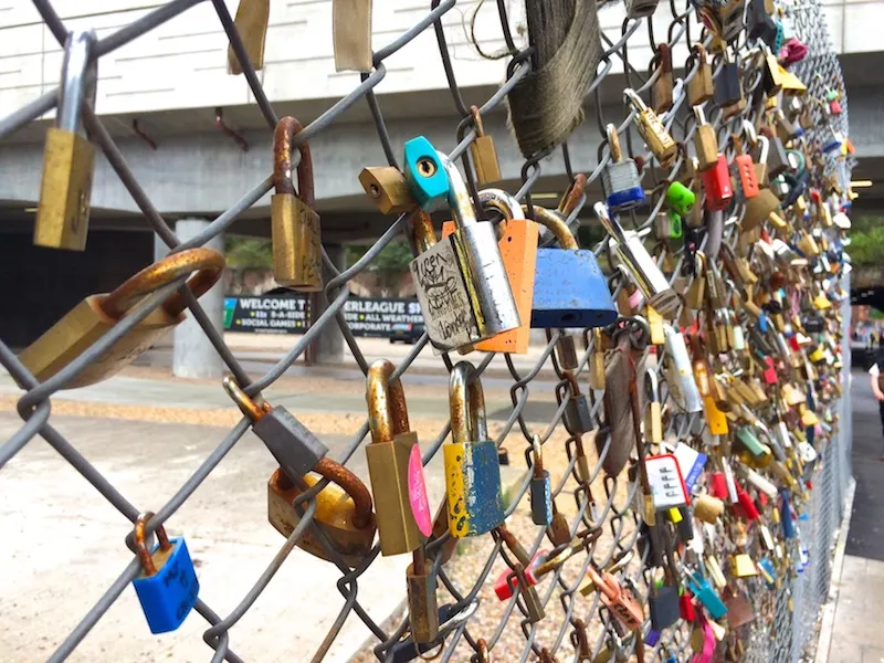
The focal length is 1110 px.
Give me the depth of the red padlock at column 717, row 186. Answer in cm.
82.0
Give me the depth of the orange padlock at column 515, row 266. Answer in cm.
47.0
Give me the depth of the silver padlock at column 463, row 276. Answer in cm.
42.4
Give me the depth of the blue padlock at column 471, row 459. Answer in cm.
45.6
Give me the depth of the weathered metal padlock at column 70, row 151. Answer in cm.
32.5
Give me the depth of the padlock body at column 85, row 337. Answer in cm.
35.1
